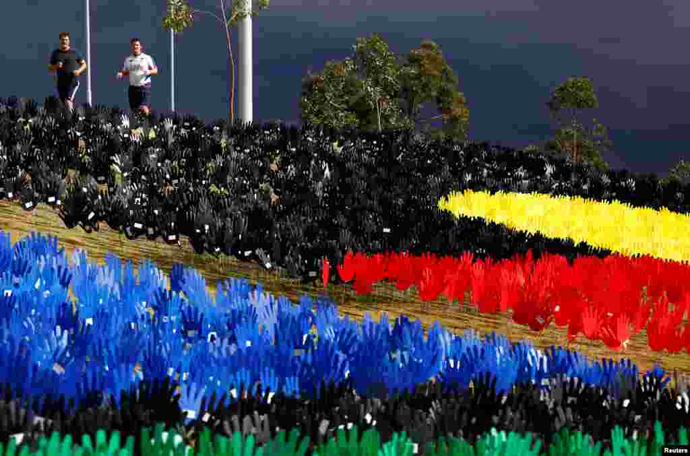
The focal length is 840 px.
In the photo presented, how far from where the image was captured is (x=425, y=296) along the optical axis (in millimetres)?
6824

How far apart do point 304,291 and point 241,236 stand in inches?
44.7

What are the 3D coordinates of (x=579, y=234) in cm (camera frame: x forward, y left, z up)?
(1247, -349, -9)

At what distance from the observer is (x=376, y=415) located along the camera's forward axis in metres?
3.14

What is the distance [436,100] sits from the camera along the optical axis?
49.6m

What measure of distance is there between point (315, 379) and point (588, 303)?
3399 millimetres

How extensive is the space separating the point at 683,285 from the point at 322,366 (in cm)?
495

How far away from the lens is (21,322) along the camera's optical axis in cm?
427

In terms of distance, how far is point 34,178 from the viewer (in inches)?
385

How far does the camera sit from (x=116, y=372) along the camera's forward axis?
11.3 feet

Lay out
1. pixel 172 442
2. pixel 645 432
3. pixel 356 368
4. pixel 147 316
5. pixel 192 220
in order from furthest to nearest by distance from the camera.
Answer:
pixel 192 220, pixel 147 316, pixel 356 368, pixel 645 432, pixel 172 442

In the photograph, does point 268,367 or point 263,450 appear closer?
point 263,450

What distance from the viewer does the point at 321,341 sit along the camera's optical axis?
4305 mm

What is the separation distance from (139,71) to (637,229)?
10329mm

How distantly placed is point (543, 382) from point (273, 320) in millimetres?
1540

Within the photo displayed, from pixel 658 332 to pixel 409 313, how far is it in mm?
1863

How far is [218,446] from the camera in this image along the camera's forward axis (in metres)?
2.71

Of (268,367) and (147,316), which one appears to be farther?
(147,316)

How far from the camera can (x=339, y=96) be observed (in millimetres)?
47531

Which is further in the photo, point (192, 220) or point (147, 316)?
point (192, 220)

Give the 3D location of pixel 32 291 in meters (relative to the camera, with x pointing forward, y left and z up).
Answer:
(5.03, 1.88, -0.38)

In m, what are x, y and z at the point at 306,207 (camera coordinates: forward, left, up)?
(10.63, 0.49, 0.27)

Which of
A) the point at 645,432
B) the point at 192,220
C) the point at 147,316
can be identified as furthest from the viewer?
the point at 192,220
